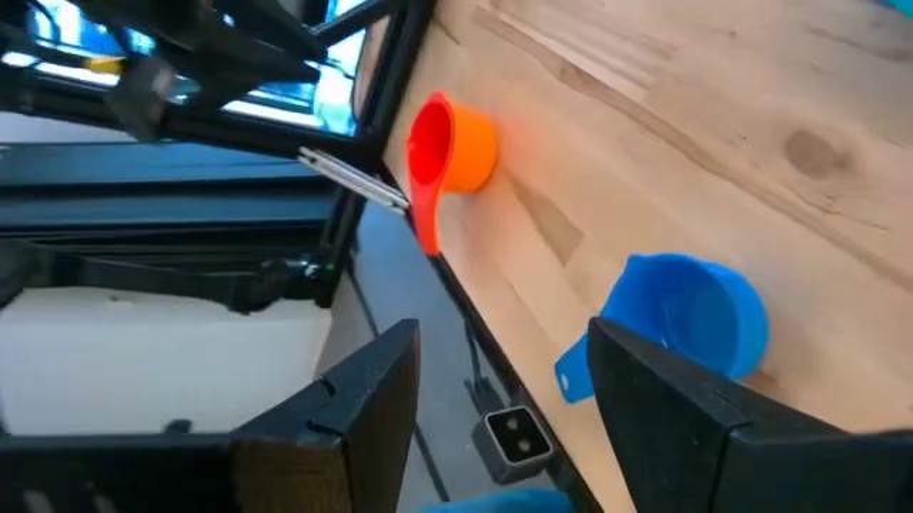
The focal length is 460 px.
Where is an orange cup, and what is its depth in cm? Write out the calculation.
Position in the image: (451, 147)
Edge pixels: (414, 221), (471, 109)
Size in pixels = sqrt((471 - 414)**2 + (221 - 109)**2) = 126 px
Real size ~ 11.5 cm
Distance from the camera = focal length * real size / size in pixels = 460 * 11.5 / 126 = 42.0 cm
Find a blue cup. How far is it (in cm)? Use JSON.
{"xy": [682, 299], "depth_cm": 26.5}
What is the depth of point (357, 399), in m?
0.066
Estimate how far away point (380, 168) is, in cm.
63.8
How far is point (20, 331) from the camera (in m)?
2.239
